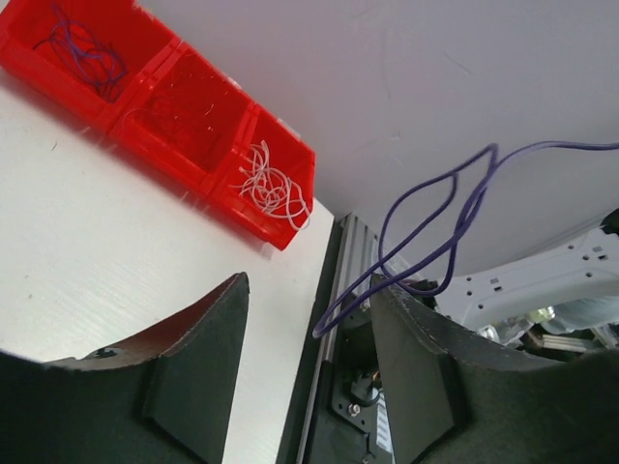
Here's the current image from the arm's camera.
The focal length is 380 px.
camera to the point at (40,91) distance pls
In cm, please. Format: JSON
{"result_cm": 36.8}

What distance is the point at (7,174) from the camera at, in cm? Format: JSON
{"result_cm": 32.0}

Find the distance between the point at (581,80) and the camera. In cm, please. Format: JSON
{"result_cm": 55.9}

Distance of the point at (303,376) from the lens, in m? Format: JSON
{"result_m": 0.447}

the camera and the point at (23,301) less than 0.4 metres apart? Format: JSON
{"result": true}

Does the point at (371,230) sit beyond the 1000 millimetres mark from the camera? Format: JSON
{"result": false}

